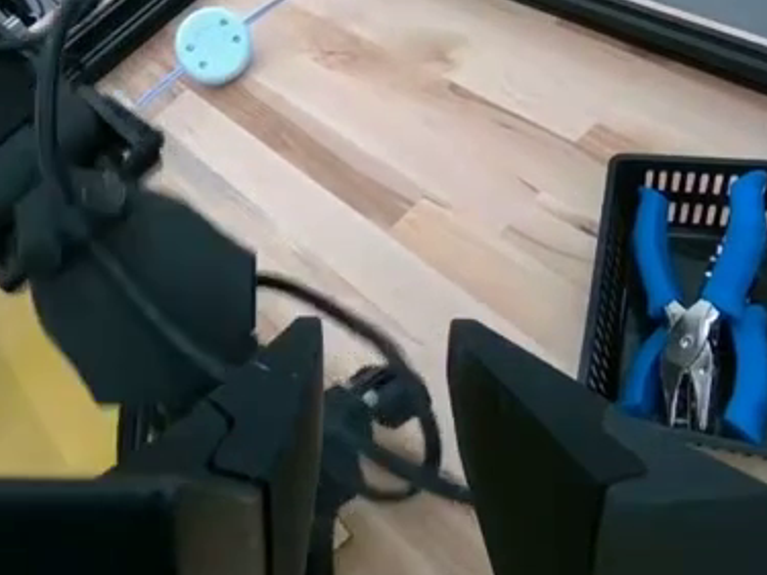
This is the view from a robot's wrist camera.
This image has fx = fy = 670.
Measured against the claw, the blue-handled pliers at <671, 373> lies right.
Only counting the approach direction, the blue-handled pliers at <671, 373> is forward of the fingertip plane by 7.4 in.
